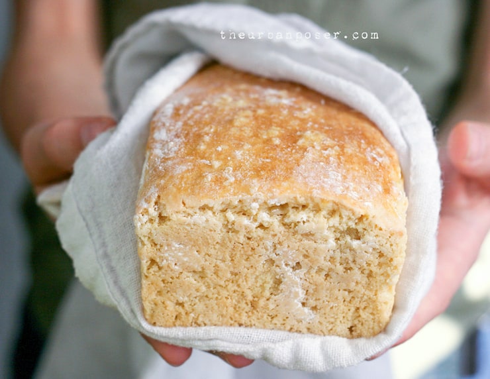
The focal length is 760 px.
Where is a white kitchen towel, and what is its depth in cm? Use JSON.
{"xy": [264, 56], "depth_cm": 35.1}
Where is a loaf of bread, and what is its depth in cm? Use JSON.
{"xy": [267, 209], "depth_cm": 28.7}
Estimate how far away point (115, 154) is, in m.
0.324
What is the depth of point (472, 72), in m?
0.439
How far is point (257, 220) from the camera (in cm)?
28.8
